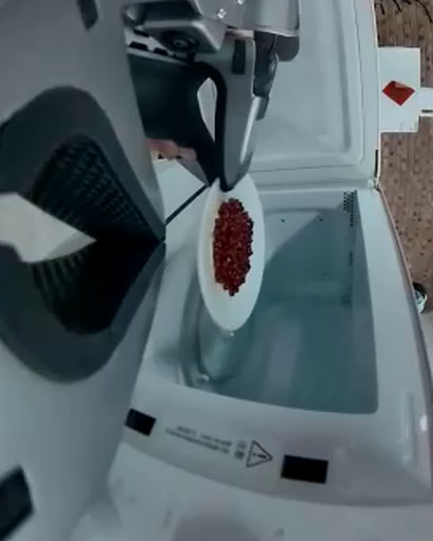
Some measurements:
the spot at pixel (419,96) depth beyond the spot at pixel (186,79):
61.4 cm.
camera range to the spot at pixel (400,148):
125.4 cm.
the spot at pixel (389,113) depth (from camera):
82.8 cm.
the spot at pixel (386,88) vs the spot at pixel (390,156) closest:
The spot at pixel (386,88).
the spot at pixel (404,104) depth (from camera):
76.9 cm.
